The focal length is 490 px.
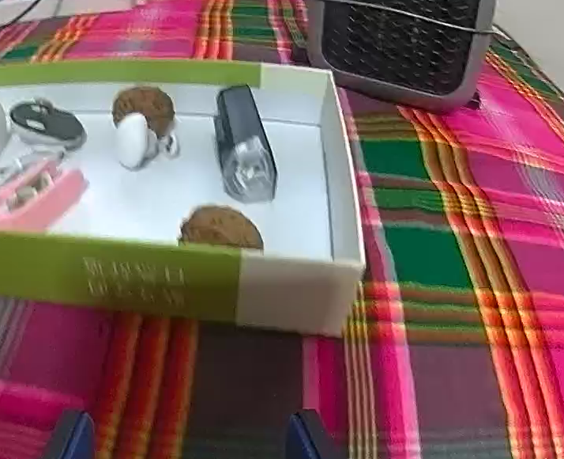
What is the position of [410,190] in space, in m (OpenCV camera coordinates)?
(0.065, -0.021, 0.239)

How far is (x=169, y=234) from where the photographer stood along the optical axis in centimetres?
19.5

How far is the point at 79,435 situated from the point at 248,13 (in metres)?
0.442

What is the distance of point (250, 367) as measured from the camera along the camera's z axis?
0.154 meters

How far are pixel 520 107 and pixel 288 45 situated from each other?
19.6 cm

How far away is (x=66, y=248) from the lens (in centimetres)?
14.3

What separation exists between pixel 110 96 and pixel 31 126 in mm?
58

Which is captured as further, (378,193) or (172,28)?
(172,28)

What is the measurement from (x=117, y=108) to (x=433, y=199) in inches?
6.44

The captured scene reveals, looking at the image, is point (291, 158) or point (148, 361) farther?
point (291, 158)

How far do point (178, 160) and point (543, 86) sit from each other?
383mm

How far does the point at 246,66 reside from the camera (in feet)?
0.820

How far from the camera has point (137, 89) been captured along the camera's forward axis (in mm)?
232

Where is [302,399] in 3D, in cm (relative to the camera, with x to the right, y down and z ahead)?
(0.7, 5.3, 14.8)

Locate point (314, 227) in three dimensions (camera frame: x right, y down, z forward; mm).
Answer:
(14, -1, 206)

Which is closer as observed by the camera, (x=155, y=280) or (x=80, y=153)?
(x=155, y=280)

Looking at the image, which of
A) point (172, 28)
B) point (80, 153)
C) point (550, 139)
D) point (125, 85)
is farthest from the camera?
point (172, 28)

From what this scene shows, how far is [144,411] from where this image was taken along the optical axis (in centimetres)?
13.6

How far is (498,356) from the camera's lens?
17.0cm

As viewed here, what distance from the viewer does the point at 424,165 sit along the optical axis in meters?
0.261

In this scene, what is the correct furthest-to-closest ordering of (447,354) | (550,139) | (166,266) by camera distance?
(550,139)
(447,354)
(166,266)

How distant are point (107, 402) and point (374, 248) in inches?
4.87

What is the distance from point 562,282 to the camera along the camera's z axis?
0.678ft
